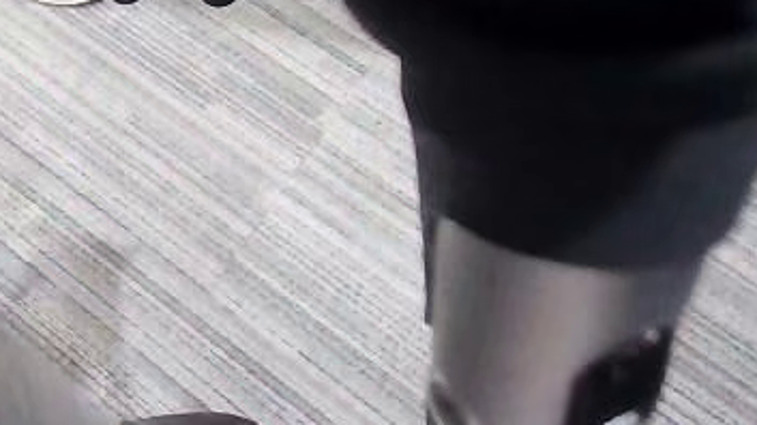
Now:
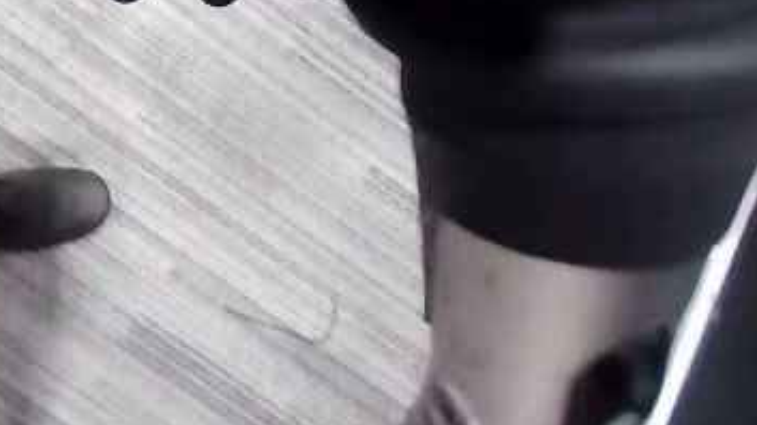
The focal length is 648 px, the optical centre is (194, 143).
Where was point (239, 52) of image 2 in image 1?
[408, 281]
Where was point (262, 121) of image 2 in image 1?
hidden
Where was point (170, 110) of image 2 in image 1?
[336, 348]
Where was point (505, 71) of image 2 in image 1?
on the gripper
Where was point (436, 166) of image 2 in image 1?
on the gripper
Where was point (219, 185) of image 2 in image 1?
out of view
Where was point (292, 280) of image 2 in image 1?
out of view
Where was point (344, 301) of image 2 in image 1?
out of view
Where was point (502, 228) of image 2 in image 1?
on the gripper
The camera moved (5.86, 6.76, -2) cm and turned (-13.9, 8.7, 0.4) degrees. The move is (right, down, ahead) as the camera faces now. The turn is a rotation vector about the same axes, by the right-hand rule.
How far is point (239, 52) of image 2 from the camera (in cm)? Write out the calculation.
In image 1: (408, 281)
Lens distortion: small
Without the rotation = (408, 281) rotated by (13.9, -8.7, -0.4) degrees = (300, 118)
Parallax in y = 118 - 52 = 66 px
Pixels from centre = 118 - 143 = -25 px
Depth = (focal length × move down - pixels from centre × move ahead) / parallax = (648 × 6.76 - (-25) × (-2)) / 66 = (4380.48 - 50) / 66 = 4330.48 / 66 = 65.6 cm
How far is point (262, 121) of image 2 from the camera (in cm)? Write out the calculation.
In image 1: hidden, so can't triangulate
Depth by eye ≈ 64.5 cm
